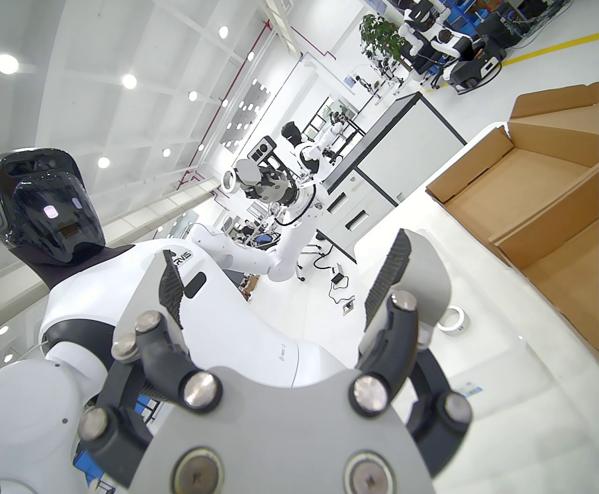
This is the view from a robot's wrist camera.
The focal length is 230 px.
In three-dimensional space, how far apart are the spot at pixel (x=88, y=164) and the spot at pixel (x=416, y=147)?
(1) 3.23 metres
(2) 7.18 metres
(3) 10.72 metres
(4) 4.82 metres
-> 4
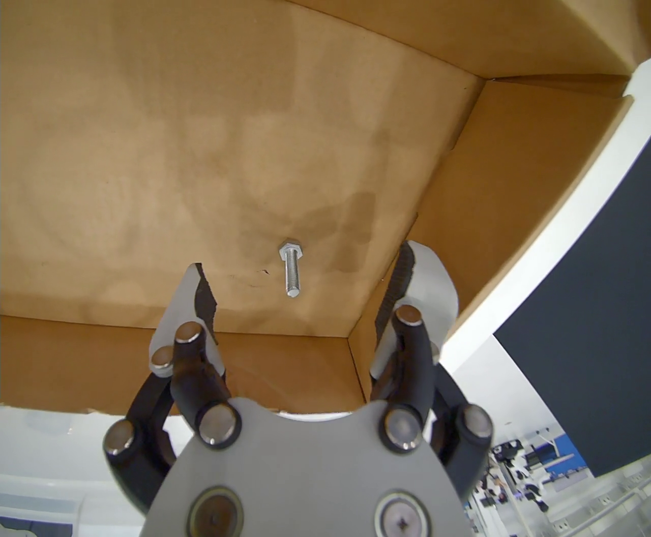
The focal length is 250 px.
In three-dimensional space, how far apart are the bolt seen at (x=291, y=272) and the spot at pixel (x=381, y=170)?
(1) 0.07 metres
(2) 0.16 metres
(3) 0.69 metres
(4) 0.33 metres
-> 1
